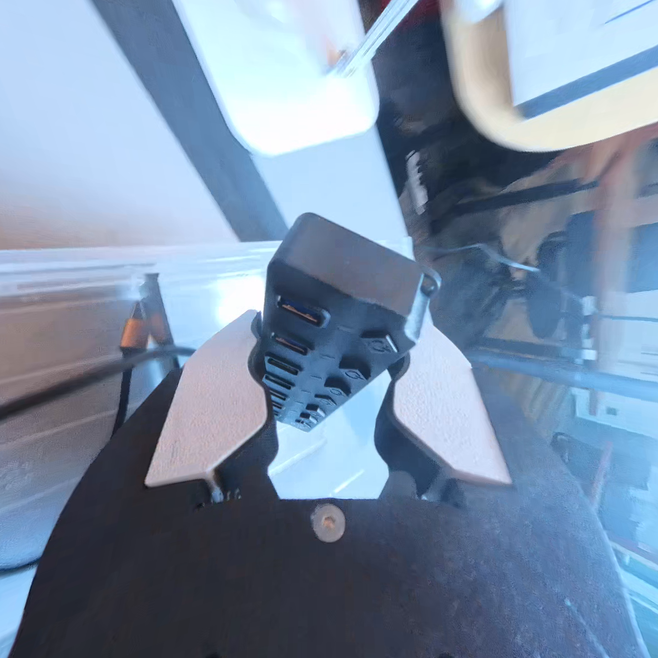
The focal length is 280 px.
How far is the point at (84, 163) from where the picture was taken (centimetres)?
15.4 centimetres
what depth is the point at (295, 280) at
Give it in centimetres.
7.3 centimetres
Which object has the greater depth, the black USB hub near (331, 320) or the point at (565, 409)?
the point at (565, 409)
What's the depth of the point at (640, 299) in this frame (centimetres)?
337.4 centimetres
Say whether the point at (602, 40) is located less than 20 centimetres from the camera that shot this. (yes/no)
yes
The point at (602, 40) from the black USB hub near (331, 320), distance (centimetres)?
14.9 centimetres
